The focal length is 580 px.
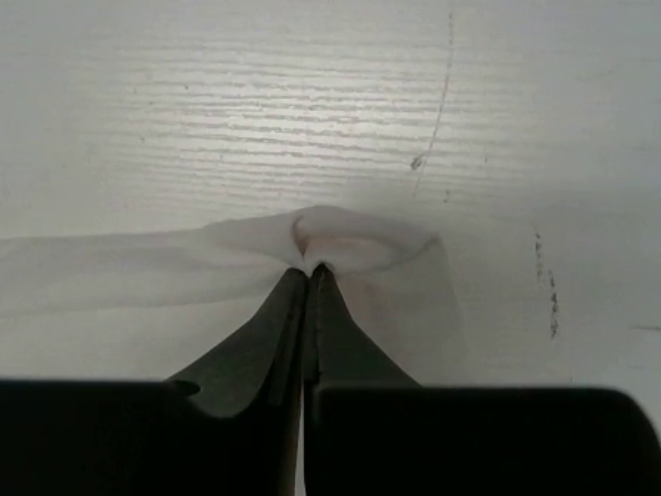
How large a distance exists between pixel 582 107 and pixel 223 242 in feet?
0.425

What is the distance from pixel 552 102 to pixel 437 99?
3.8cm

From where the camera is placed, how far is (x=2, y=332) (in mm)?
211

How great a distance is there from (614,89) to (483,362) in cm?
10.1

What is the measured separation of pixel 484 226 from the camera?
7.68 inches

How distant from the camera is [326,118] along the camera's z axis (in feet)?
0.639

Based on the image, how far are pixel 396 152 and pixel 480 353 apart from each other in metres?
0.075

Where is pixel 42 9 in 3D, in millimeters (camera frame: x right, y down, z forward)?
(-101, -83, 197)

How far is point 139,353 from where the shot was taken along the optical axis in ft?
0.684

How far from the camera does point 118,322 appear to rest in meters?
0.208

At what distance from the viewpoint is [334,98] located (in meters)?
0.194

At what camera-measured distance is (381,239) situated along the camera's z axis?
0.651 feet

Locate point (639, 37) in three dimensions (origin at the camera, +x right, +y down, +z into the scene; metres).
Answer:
(0.102, -0.069, 0.185)

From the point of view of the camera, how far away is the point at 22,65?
200mm

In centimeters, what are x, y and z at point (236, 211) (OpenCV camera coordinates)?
(-3.2, -1.3, 20.1)

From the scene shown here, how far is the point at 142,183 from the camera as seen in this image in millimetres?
202

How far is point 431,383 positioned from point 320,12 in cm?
13.2

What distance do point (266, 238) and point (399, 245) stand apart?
1.80 inches
